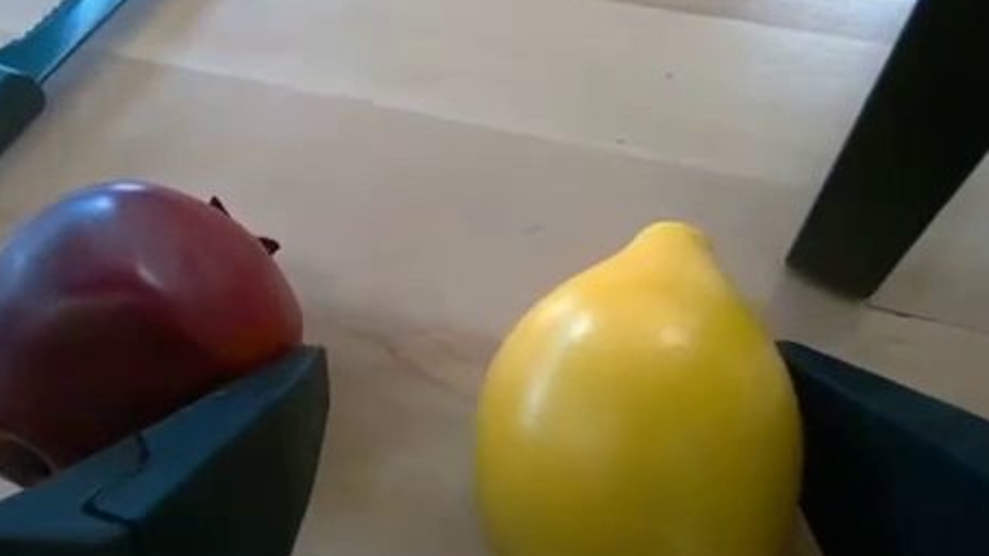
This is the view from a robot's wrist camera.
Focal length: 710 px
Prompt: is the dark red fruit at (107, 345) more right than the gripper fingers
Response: No

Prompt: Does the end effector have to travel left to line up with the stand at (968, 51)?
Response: No

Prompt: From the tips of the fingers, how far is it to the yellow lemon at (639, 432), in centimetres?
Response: 2.9 cm

